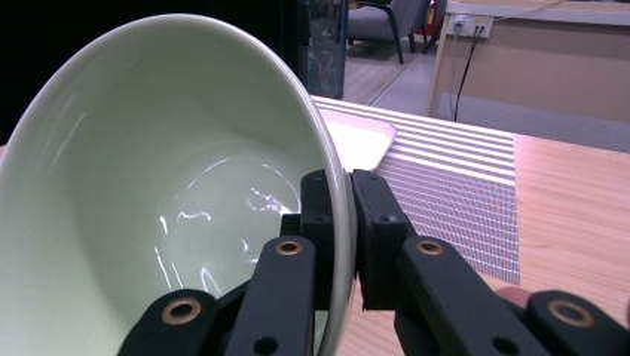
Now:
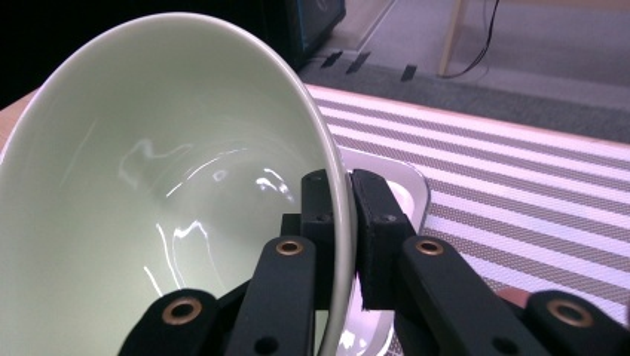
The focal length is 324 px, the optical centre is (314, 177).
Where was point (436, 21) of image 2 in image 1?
[415, 109]
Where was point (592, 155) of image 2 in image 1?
[483, 132]
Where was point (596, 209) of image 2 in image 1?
[480, 148]
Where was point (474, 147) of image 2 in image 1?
[424, 126]
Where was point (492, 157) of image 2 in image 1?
[433, 130]
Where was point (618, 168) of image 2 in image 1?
[494, 137]
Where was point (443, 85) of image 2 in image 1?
hidden
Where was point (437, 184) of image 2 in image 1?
[403, 136]
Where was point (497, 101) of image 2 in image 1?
hidden
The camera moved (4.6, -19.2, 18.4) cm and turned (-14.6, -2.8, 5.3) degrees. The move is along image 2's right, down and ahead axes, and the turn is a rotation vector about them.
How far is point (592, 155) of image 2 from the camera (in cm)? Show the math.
In image 1: (483, 132)
Lens distortion: small
Corrected for the turn = (483, 132) rotated by (14.6, 2.8, -5.3) degrees = (509, 22)
Shift in y = 22 - 155 = -133 px
Pixels from centre = 22 - 177 = -155 px
Depth = (focal length * move down - pixels from centre * move ahead) / shift = (324 * (-19.2) - (-155) * 18.4) / (-133) = (-6220.8 - (-2852)) / (-133) = -3368.8 / (-133) = 25.3 cm
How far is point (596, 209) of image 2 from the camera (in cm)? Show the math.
In image 1: (480, 148)
Lens distortion: small
Corrected for the turn = (480, 148) rotated by (14.6, 2.8, -5.3) degrees = (505, 41)
Shift in y = 41 - 209 = -168 px
Pixels from centre = 41 - 177 = -136 px
Depth = (focal length * move down - pixels from centre * move ahead) / shift = (324 * (-19.2) - (-136) * 18.4) / (-168) = (-6220.8 - (-2502.4)) / (-168) = -3718.4 / (-168) = 22.1 cm
